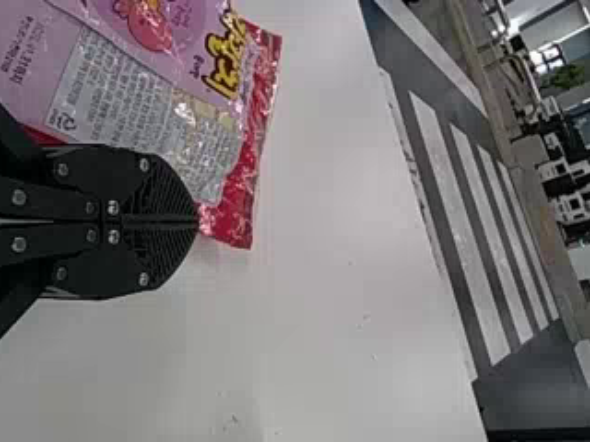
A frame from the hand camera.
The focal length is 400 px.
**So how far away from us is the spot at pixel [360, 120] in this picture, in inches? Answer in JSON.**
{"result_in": 20.1}

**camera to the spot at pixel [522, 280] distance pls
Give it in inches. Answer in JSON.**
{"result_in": 166.2}

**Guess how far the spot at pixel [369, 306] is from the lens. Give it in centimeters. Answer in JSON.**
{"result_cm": 38.8}

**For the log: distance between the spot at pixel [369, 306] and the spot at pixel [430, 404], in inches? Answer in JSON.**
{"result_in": 5.2}

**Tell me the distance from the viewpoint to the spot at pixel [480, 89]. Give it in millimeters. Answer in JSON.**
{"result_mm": 6210}

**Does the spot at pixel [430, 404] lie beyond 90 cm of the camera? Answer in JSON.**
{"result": false}

